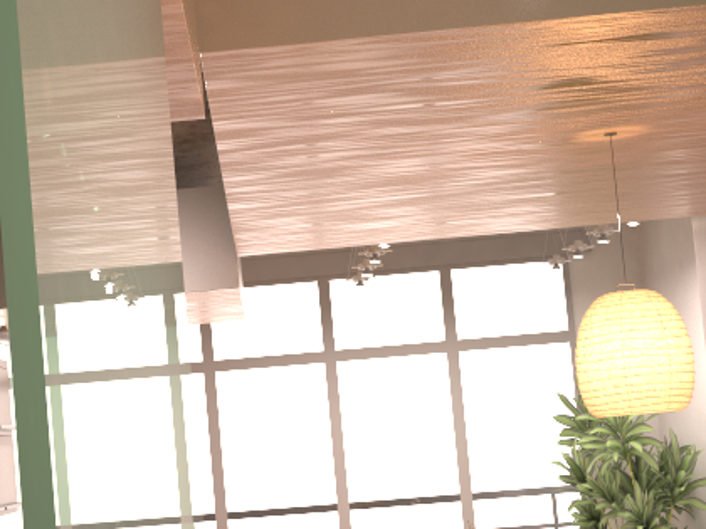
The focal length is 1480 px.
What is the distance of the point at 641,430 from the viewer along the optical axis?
10.8m

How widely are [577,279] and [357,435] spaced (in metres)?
2.25

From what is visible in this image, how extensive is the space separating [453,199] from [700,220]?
7.54 ft

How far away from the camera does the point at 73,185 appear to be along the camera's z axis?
0.81m

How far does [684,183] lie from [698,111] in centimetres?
172

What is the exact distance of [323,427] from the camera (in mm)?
12400

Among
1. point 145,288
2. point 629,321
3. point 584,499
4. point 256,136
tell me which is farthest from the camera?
point 584,499

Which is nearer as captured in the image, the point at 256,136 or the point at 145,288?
the point at 145,288

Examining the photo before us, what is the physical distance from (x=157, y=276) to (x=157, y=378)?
0.50 feet

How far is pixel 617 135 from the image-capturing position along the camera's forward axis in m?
5.65

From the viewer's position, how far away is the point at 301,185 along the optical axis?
6047mm

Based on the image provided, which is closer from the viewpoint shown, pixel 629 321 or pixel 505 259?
pixel 629 321

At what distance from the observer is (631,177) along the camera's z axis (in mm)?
6687

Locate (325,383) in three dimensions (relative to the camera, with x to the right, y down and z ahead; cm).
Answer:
(-23, 100, 1244)

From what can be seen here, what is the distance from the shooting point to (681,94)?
5050mm

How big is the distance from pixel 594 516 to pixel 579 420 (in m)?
0.76

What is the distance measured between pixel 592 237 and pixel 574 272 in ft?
1.10

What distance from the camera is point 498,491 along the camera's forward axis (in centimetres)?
1242

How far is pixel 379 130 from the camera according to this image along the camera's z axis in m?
5.10

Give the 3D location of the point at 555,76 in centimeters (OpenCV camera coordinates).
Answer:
(60, -56, 459)

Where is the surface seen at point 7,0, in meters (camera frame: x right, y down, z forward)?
(-0.15, -0.12, 0.66)

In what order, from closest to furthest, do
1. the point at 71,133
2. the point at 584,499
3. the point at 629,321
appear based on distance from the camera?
the point at 71,133, the point at 629,321, the point at 584,499
